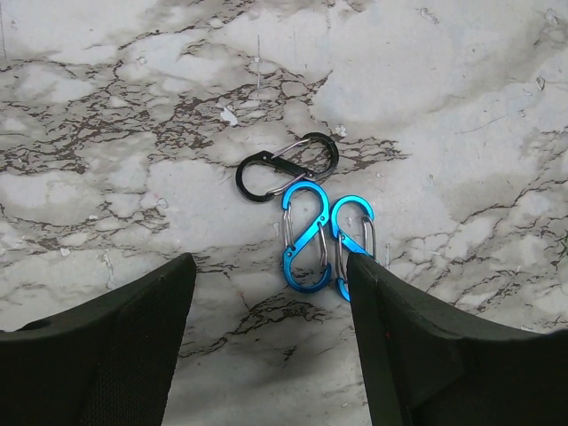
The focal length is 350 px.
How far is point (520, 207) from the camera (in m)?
0.192
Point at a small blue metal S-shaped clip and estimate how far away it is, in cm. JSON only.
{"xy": [295, 248], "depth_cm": 16.0}
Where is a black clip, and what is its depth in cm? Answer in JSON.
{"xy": [263, 157], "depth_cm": 15.8}
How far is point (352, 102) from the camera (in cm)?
17.7
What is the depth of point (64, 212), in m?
0.144
